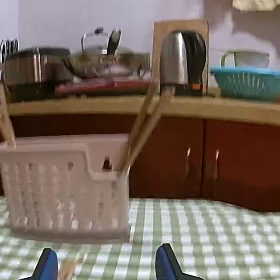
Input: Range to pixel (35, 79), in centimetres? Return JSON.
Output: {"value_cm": 106.8}
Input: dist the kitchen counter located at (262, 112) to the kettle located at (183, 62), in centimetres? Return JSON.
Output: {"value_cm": 36.8}
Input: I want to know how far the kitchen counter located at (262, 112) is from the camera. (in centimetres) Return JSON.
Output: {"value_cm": 59.1}
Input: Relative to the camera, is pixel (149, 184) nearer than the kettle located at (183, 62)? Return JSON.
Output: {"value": true}
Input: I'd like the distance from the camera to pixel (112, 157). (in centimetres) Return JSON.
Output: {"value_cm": 40.5}
